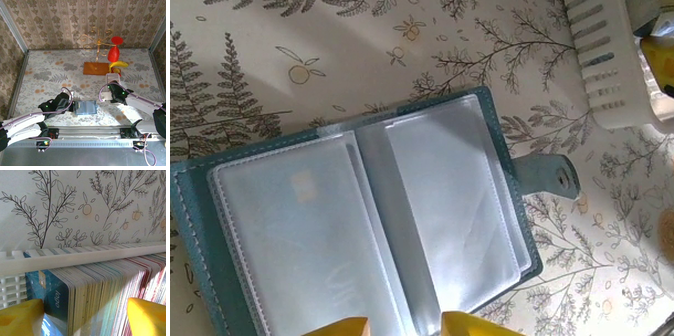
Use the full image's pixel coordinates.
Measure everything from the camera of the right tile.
From the fingertips, the distance to the card holder at (373, 220) comes to 84 millimetres.
